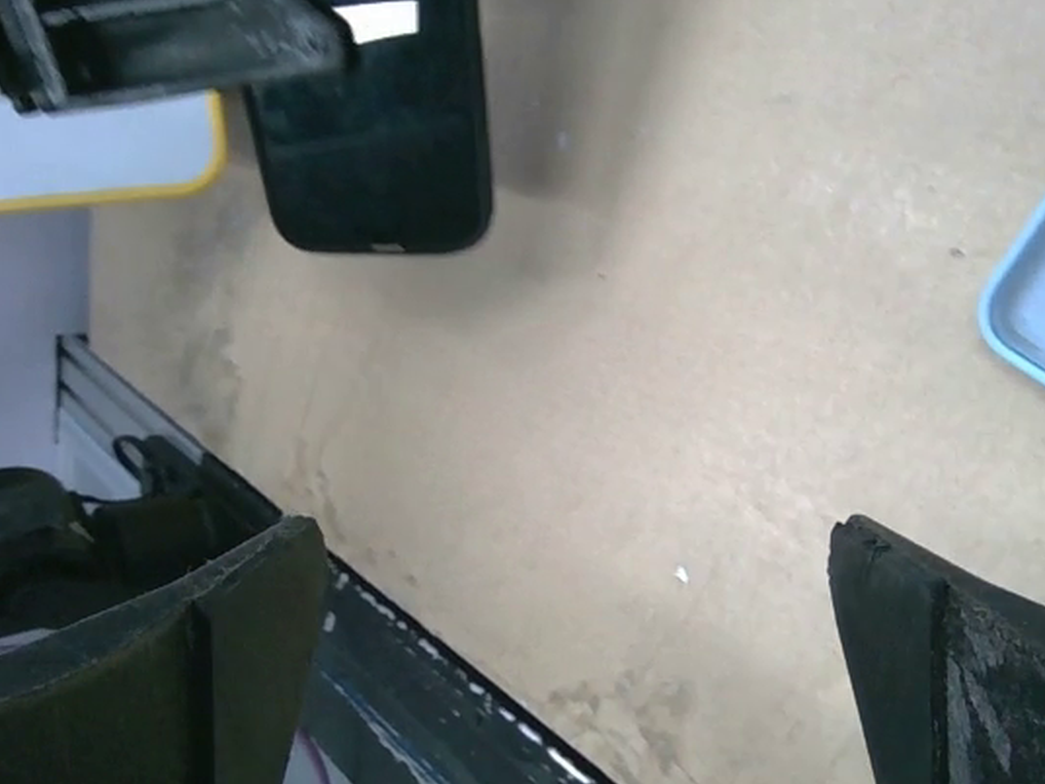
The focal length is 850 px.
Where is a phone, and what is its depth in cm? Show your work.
Position in the image: (373, 139)
Edge pixels: (250, 109), (484, 109)
Apparent size = 484 - 250 = 234 px
Actual size ~ 7.7 cm
Distance = focal length * actual size / apparent size = 850 * 7.7 / 234 = 28.0 cm
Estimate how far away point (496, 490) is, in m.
0.362
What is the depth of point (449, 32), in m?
0.251
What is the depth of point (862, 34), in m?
0.236
